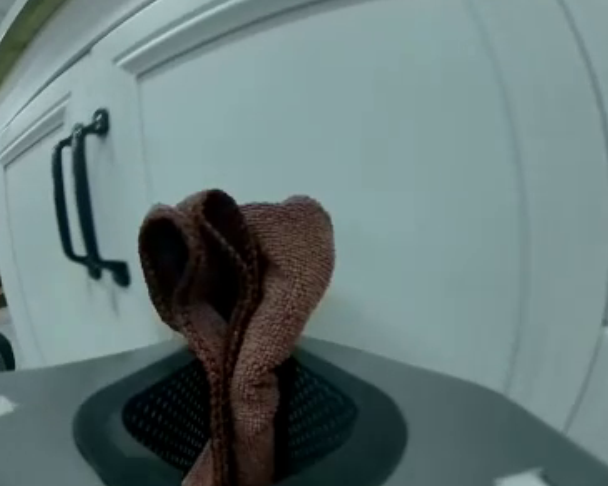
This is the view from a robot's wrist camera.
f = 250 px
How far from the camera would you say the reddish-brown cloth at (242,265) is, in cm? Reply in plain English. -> The camera sees the reddish-brown cloth at (242,265) at a depth of 7.7 centimeters.
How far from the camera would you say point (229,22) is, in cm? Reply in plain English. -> The camera sees point (229,22) at a depth of 9.8 centimeters.
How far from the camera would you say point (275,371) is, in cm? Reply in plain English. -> The camera sees point (275,371) at a depth of 8.2 centimeters.
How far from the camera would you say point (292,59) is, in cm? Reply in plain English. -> The camera sees point (292,59) at a depth of 10.0 centimeters.
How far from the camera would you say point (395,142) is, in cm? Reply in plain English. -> The camera sees point (395,142) at a depth of 10.0 centimeters.
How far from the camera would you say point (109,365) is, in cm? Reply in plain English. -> The camera sees point (109,365) at a depth of 5.9 centimeters.
